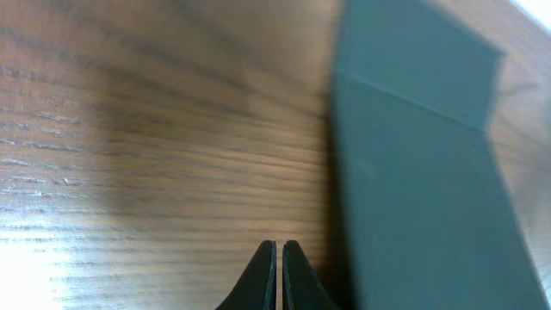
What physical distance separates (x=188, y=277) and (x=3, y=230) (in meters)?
0.078

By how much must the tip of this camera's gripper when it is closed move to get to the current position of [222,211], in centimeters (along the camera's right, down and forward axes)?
(-2.9, -0.4, 5.5)

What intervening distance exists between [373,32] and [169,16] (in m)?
0.132

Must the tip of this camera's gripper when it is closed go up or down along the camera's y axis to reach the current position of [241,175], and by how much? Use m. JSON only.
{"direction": "up", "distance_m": 0.023}

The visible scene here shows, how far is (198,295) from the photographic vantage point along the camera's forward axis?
148 mm

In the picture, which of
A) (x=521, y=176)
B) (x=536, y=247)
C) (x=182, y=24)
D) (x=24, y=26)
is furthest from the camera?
(x=536, y=247)

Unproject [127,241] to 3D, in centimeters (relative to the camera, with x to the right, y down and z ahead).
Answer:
(-7.0, 4.0, 12.9)

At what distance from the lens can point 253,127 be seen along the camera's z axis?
0.154 metres

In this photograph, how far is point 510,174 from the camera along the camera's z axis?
32.2 cm

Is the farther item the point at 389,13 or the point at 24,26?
the point at 389,13

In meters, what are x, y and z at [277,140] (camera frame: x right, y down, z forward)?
(0.000, -0.008, 0.162)

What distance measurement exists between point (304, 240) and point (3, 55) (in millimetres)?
168

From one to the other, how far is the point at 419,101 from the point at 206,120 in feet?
0.551

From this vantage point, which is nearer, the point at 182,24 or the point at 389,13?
the point at 182,24

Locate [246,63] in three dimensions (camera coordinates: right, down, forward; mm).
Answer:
(-17, -49, 148)

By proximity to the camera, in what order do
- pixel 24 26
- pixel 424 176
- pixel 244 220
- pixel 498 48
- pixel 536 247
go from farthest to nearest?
pixel 536 247 > pixel 498 48 > pixel 424 176 > pixel 244 220 > pixel 24 26

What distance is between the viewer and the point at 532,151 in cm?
34.5

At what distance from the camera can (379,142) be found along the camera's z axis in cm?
17.9

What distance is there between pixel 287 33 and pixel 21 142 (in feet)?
0.436

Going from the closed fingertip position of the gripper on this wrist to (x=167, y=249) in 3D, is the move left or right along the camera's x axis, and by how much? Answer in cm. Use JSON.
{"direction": "left", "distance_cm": 5.4}

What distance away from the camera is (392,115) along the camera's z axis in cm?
19.6

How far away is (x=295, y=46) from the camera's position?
16.2cm

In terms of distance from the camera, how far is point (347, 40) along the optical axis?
0.180 metres

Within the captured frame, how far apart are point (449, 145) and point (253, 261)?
21.2 centimetres

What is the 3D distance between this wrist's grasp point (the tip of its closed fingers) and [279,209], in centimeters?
7.3

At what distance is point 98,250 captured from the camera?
0.403ft

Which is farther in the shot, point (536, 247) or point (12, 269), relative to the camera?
point (536, 247)
